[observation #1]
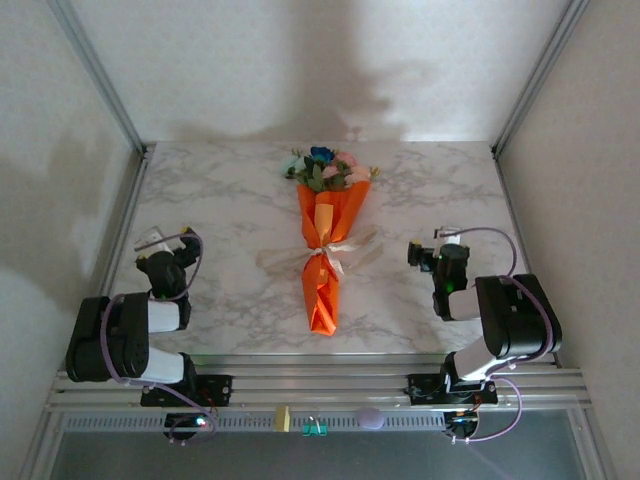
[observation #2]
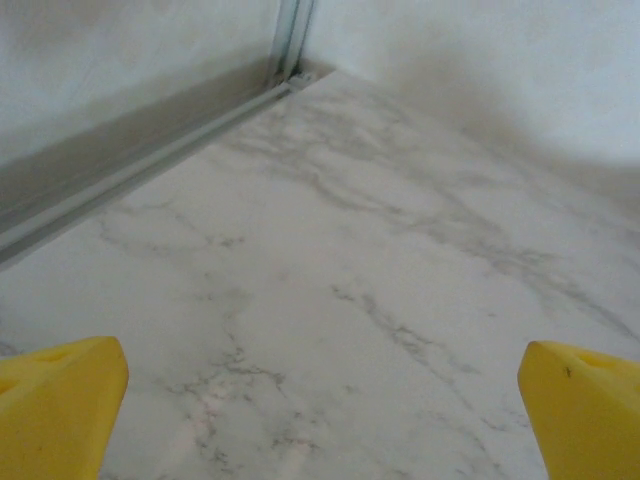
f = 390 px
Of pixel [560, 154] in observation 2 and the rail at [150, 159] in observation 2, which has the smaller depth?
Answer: the rail at [150, 159] in observation 2
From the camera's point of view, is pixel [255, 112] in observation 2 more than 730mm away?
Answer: nope
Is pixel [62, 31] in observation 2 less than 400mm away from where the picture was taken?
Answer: yep
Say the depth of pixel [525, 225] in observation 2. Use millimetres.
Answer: 354mm
